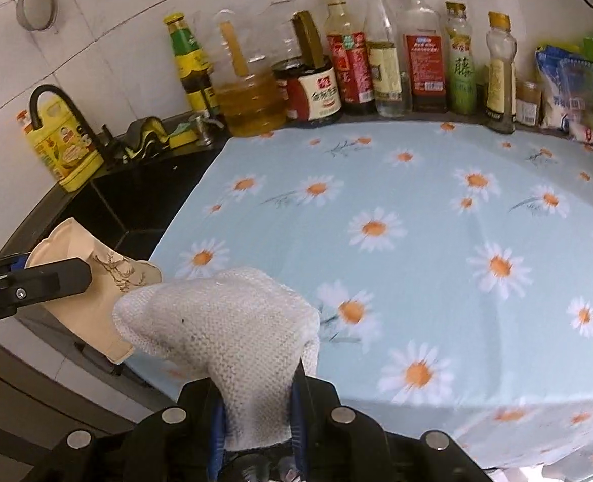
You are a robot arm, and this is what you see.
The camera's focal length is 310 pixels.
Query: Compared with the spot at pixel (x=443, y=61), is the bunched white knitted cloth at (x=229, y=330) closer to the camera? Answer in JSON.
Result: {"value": true}
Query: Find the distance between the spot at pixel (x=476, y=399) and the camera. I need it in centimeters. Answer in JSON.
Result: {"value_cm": 17.3}
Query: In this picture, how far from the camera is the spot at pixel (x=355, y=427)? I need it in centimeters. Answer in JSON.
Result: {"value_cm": 6.8}
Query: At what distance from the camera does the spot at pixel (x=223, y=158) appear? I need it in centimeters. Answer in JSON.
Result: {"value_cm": 49.6}
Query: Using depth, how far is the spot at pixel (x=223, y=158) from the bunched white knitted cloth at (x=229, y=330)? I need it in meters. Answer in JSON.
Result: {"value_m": 0.448}
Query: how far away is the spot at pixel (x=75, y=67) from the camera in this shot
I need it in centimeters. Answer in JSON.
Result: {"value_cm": 55.4}
